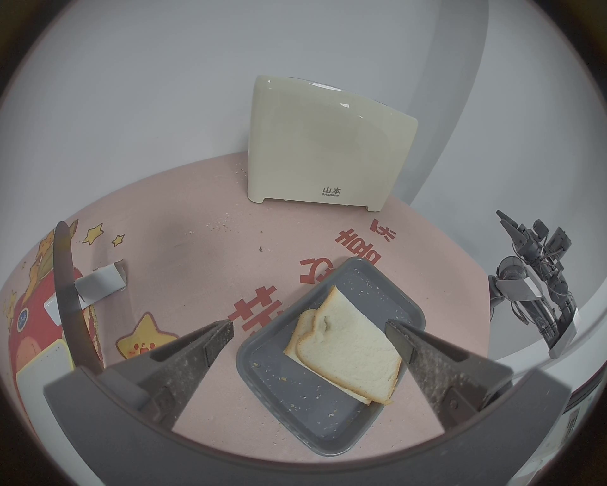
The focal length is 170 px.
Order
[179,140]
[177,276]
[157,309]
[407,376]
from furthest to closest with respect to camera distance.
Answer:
[179,140], [177,276], [157,309], [407,376]

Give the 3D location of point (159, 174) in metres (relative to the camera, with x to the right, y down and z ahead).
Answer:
(-0.295, -0.140, 0.260)

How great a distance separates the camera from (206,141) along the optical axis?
0.952 feet

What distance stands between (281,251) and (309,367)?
0.174 metres

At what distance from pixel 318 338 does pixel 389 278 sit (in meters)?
0.156

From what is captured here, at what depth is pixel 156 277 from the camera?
0.199 m

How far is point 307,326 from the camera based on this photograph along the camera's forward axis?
174 millimetres

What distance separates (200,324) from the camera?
6.44 inches

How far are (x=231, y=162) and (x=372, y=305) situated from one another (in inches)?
15.83

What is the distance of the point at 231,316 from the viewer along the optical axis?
0.178 metres

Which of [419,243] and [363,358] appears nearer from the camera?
[363,358]

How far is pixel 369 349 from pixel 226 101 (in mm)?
481

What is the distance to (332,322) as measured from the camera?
0.171 m

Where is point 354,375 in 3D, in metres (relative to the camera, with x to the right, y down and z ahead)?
(0.051, 0.131, 0.133)

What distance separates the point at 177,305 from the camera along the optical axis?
174 millimetres

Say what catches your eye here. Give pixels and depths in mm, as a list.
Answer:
- bread [345,344]: 153 mm

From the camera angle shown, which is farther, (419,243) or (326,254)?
(419,243)

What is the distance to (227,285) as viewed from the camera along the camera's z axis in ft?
0.691
